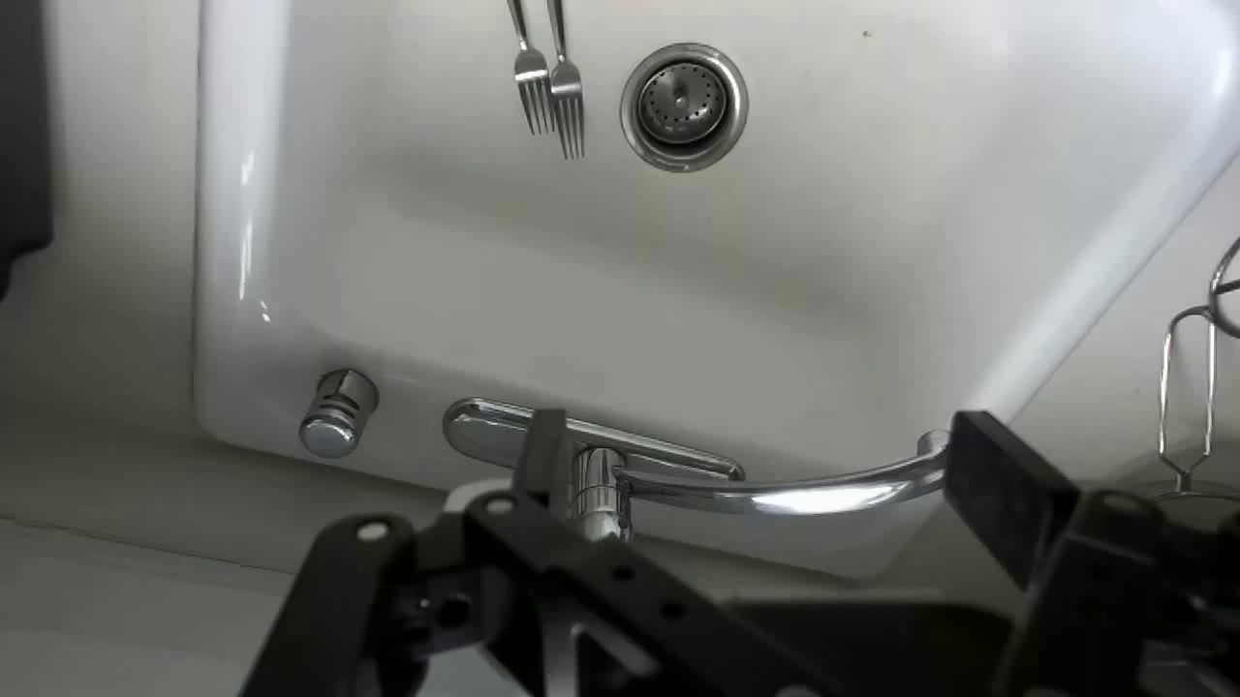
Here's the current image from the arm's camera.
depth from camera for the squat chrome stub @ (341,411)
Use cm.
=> About 50.8 centimeters from the camera.
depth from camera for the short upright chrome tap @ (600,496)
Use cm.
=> About 53.6 centimeters from the camera.
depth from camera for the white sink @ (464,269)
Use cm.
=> About 65.5 centimeters from the camera.
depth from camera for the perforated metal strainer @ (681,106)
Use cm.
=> About 63.6 centimeters from the camera.
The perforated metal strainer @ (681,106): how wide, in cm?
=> Roughly 8.0 centimeters.
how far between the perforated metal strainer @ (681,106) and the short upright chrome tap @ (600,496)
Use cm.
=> It's about 35.1 centimeters.
